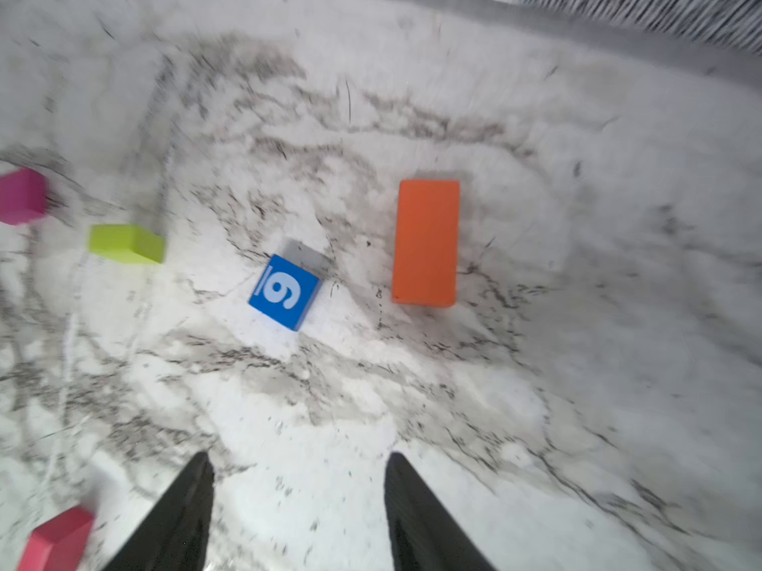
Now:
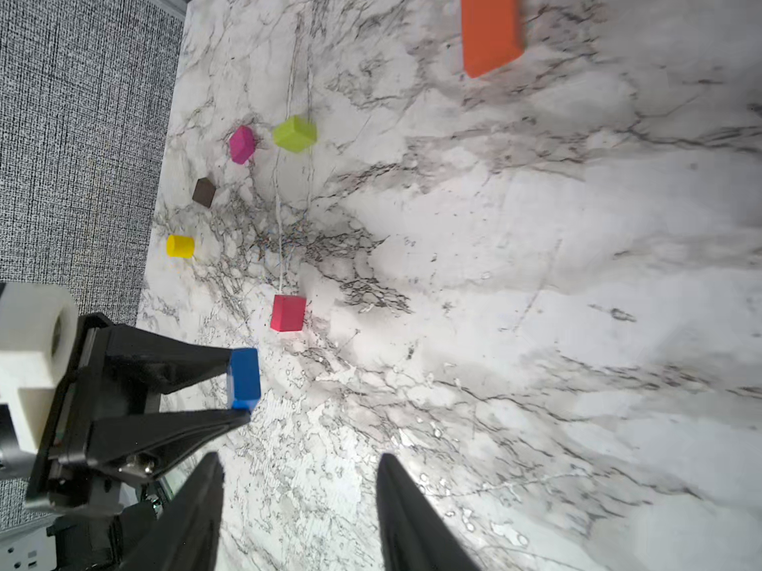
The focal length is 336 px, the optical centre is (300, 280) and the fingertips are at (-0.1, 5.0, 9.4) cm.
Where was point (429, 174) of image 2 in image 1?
[323, 400]
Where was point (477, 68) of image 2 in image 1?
[403, 296]
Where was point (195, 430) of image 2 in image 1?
out of view
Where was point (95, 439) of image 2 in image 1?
out of view
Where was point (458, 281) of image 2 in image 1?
out of view
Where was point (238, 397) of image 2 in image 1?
out of view
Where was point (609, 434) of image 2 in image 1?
out of view
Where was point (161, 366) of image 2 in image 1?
out of view
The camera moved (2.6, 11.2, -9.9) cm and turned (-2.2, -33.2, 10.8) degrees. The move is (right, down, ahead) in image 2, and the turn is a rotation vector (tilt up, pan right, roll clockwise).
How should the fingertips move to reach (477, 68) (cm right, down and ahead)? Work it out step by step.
Same point in image 1: (403, 296)
Lens distortion: small
Without the rotation = (403, 296) rotated by (2.2, 33.2, -10.8) degrees = (703, 233)
Shift in x = 703 - 477 = 226 px
Pixels from centre = 703 - 300 = 403 px
Depth = (focal length * move right - pixels from centre * move ahead) / shift = (336 * 2.6 - 403 * (-9.9)) / 226 = (873.6 - (-3989.7)) / 226 = 4863.3 / 226 = 21.5 cm
Right of the camera ≈ 11.4 cm
Down from the camera ≈ -12.8 cm
Offset = (right, down, depth) - fingertips = (11.4, -12.8, 21.5) - (-0.1, 5.0, 9.4) = (11.5, -17.8, 12.1) cm
Between the fingers? no
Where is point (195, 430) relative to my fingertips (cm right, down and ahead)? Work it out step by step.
Same point in image 1: out of view, so can't triangulate
Depth ≈ 18.2 cm
Right of the camera ≈ -5.7 cm
Down from the camera ≈ 7.6 cm
Offset = (right, down, depth) - fingertips = (-5.7, 7.6, 18.2) - (-0.1, 5.0, 9.4) = (-5.6, 2.6, 8.8) cm
Between the fingers? no
